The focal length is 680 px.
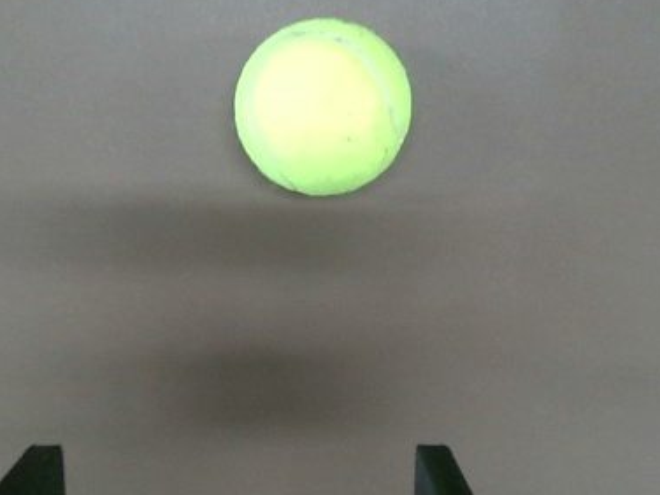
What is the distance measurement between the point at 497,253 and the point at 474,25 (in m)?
0.099

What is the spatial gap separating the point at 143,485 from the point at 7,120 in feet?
0.588

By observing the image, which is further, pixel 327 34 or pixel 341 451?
pixel 341 451

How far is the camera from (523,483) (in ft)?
1.104

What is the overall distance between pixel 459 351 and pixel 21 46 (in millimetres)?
232

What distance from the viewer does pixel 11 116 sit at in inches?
10.86

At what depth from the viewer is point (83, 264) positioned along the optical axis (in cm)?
29.4

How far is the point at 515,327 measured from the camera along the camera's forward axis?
316 mm

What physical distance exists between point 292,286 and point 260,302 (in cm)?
1.6

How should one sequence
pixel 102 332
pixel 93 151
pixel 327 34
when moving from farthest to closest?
pixel 102 332 → pixel 93 151 → pixel 327 34

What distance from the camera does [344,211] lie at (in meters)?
0.297

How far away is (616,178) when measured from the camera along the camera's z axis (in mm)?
302

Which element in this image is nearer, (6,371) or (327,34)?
(327,34)

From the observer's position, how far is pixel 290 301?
305mm

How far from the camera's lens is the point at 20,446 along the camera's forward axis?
1.028ft

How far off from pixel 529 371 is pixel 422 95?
0.446ft

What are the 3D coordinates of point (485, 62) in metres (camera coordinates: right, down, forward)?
(0.065, -0.078, 0.285)

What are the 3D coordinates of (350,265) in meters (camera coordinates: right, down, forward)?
(0.008, 0.008, 0.303)

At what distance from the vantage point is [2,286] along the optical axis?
0.294 meters

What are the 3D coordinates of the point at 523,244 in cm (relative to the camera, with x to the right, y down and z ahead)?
(8.5, -0.2, 30.7)

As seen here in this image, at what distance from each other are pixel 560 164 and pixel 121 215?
0.627ft

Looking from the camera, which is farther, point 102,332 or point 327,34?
point 102,332

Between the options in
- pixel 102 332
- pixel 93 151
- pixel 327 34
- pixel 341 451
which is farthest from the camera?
pixel 341 451
